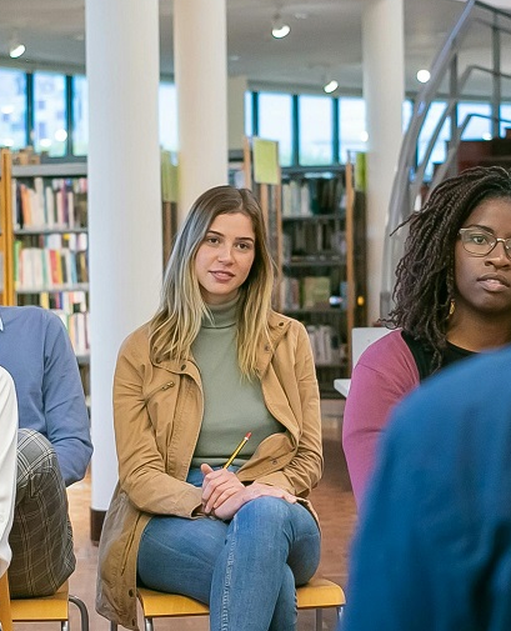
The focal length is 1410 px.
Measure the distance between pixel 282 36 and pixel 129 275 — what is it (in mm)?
8038

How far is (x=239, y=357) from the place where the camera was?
11.1 feet

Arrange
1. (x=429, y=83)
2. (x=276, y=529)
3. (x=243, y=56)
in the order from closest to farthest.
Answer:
1. (x=276, y=529)
2. (x=429, y=83)
3. (x=243, y=56)

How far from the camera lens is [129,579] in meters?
3.13

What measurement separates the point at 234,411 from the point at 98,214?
3.34 metres

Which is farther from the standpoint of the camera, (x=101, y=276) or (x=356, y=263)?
(x=356, y=263)

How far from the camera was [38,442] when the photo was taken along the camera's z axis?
283cm

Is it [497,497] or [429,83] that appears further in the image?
[429,83]

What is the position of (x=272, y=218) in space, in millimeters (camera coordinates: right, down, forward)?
(133, -738, 10713)

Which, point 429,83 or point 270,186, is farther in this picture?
point 270,186

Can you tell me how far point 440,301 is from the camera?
288cm

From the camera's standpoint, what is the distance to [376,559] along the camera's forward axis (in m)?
1.01

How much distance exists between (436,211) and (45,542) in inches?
41.0

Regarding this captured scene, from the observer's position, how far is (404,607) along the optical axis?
983 mm

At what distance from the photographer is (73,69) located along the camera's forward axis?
15.9 m

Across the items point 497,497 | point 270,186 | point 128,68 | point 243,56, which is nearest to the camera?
point 497,497

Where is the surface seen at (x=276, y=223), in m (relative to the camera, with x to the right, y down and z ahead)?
(0.16, -0.70, 10.70)

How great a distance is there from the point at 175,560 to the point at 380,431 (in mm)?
577

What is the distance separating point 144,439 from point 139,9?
3.68 metres

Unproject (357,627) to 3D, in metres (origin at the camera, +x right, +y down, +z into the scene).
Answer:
(0.07, 0.22, 1.01)

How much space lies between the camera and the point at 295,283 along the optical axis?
465 inches

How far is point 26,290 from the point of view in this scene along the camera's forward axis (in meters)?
9.85

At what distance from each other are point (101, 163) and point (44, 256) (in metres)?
3.36
